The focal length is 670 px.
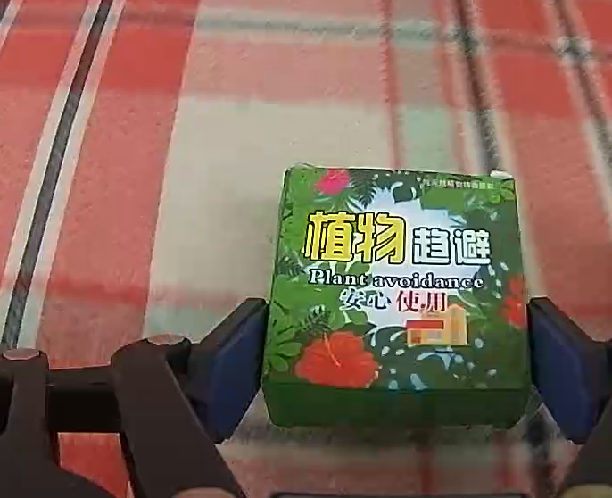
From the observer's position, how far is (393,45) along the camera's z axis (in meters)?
0.255

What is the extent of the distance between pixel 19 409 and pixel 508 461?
0.440 feet

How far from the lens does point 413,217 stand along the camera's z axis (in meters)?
0.158

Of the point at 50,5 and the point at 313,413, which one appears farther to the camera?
the point at 50,5

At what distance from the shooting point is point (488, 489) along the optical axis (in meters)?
0.168

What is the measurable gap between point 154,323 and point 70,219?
4.8 centimetres

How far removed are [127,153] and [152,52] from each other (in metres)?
0.050

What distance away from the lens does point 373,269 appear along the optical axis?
15.2cm

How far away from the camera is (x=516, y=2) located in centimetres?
27.4

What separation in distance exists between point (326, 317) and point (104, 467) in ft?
0.248

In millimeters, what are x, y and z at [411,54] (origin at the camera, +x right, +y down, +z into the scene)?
(41, -76, 252)

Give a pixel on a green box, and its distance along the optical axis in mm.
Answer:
[399, 296], 148 mm

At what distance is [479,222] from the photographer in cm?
15.6

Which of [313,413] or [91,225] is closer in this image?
[313,413]

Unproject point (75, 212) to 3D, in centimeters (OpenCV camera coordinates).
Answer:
(-7.7, -1.0, 21.1)

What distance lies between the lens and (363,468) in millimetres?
171

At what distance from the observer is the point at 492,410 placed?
14.2 cm

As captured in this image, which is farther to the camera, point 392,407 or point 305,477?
point 305,477
